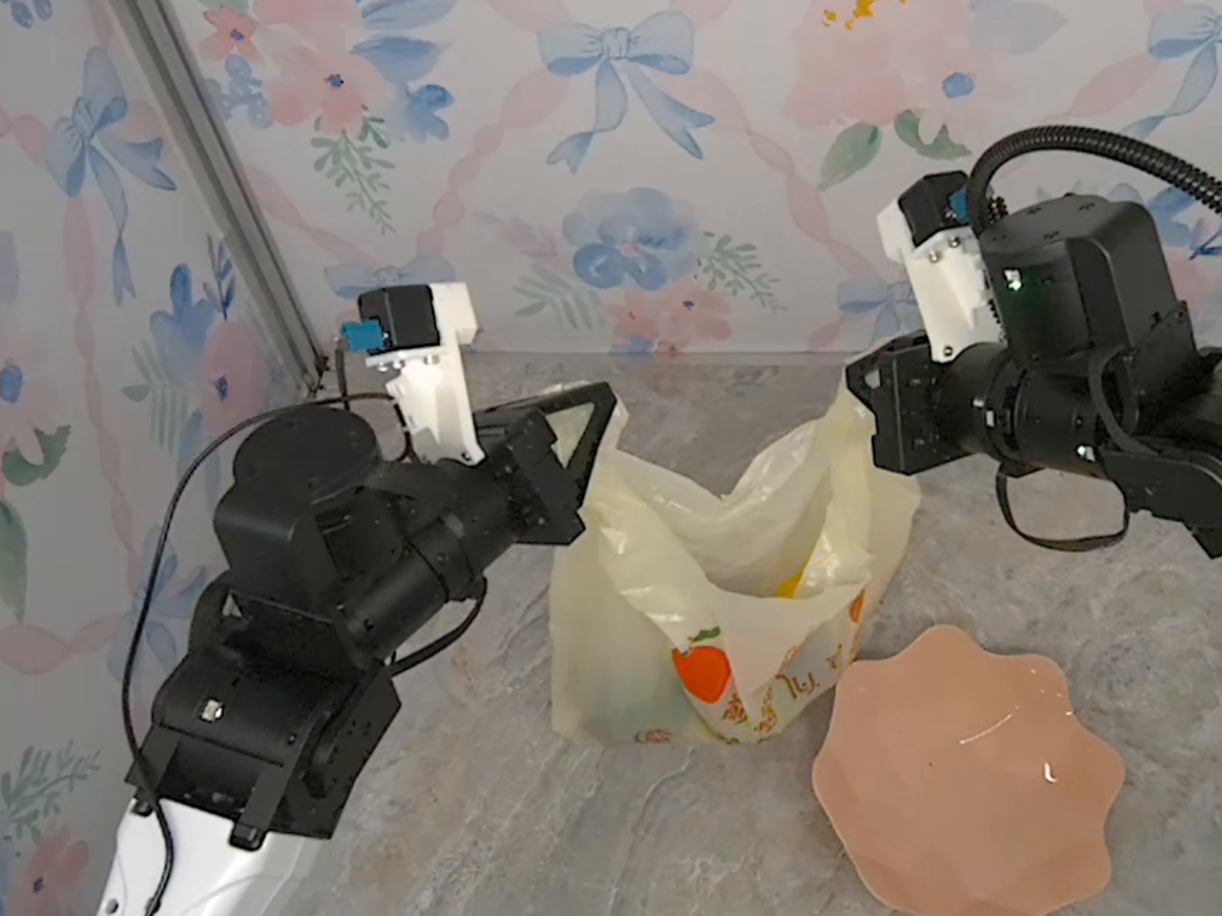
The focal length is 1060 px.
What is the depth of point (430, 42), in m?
0.992
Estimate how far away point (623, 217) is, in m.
1.137
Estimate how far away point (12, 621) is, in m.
0.772
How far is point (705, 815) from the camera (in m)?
0.903
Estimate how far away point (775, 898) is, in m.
0.860
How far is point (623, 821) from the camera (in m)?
0.901
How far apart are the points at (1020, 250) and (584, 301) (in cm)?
84.9
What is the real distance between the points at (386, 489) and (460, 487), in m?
0.072
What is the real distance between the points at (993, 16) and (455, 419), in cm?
70.0
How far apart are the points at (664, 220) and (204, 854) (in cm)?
85.1
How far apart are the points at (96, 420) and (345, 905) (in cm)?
44.7
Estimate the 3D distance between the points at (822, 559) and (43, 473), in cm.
59.3
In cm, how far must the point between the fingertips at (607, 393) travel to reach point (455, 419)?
10.9
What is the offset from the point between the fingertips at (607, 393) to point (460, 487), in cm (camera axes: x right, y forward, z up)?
-5.9, -9.0, -5.3
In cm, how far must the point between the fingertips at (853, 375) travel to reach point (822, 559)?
16.3
